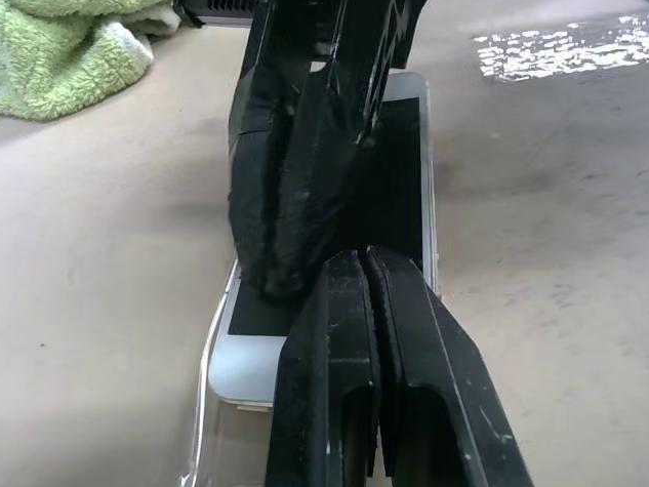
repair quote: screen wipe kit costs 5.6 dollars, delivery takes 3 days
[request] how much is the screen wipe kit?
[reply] the screen wipe kit costs 5.6 dollars.
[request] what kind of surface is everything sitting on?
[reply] it's a plain, pale beige-grey flat surface with some smudges and scuffs.
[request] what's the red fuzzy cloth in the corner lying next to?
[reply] the fuzzy cloth is green, not red
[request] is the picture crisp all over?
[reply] no, it's a bit soft and smeary, with some blur on the dark gripper parts.
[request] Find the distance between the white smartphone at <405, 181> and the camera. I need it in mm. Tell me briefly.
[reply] Somewhere near 123 millimeters.
